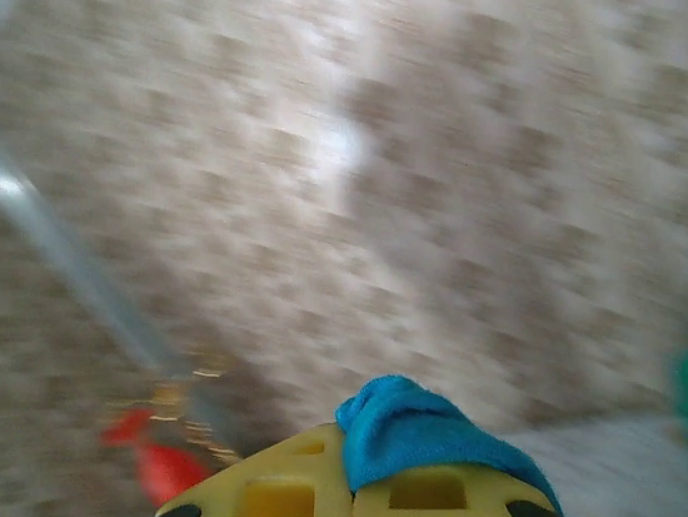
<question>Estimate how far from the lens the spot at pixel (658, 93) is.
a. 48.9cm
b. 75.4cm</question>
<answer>a</answer>
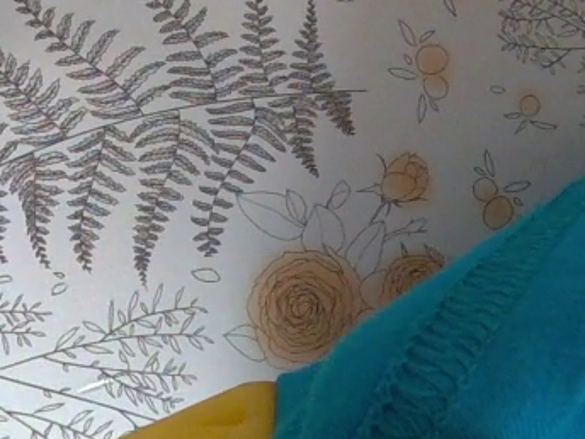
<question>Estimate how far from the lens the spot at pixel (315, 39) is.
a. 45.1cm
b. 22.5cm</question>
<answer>b</answer>
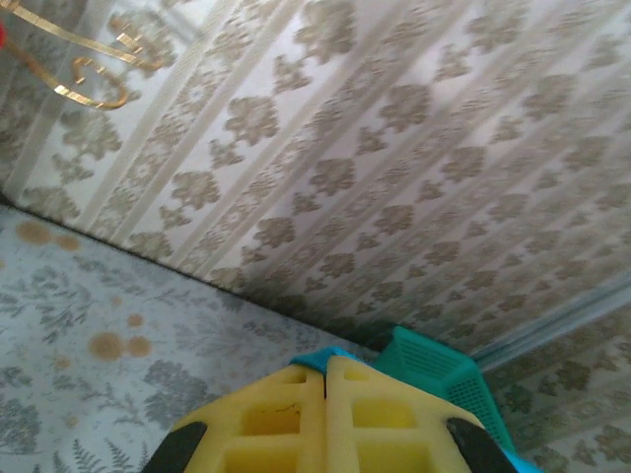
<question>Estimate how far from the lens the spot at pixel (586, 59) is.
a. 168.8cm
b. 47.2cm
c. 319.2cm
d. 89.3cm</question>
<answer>b</answer>
